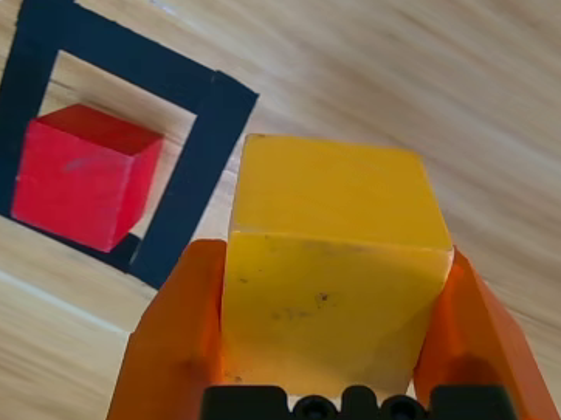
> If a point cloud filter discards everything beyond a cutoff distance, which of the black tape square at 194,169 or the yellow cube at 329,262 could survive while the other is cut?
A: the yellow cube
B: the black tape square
A: the yellow cube
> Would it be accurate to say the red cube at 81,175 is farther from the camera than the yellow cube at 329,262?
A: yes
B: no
A: yes
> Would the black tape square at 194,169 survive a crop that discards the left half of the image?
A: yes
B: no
B: no
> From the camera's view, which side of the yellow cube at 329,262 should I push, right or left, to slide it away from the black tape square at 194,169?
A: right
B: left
B: left
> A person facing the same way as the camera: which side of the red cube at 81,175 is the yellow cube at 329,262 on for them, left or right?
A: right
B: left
A: right
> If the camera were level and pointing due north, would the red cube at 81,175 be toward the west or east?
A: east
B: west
B: west
